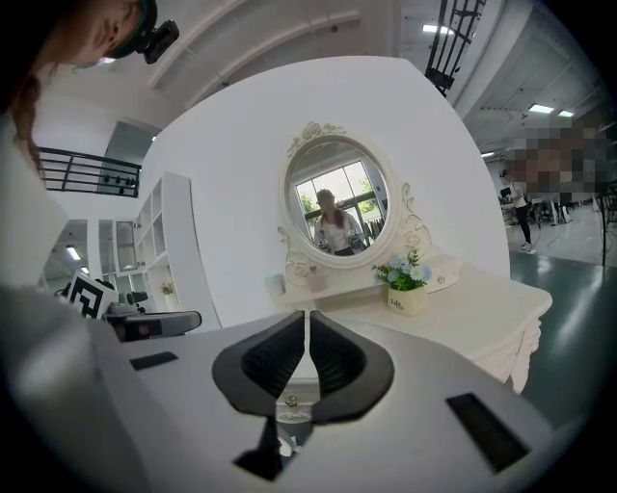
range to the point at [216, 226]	34.9 inches
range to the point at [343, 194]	24.9 inches
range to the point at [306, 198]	26.8 inches
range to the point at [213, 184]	34.8 inches
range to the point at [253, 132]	29.3 inches
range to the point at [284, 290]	28.4 inches
